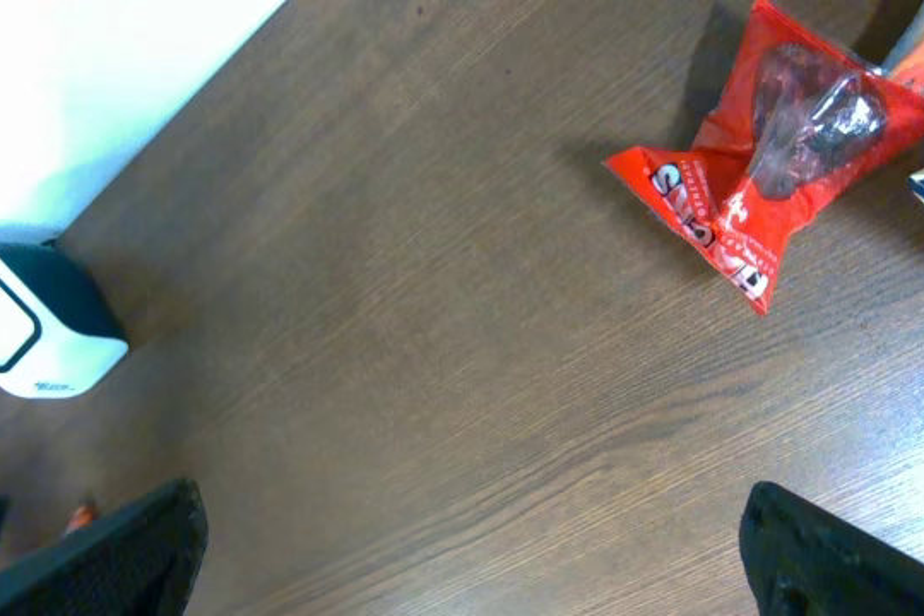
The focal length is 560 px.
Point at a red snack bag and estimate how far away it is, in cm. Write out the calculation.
Location: (811, 120)
Edges: (684, 237), (854, 58)
Apparent size = sqrt((854 - 684)^2 + (237 - 58)^2) = 247 px
Actual size: about 12.0 cm
Distance = focal length * actual size / apparent size = 560 * 12.0 / 247 = 27.2 cm
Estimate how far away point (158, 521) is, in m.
0.081
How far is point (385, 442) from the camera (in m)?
0.404
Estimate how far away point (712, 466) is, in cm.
33.1
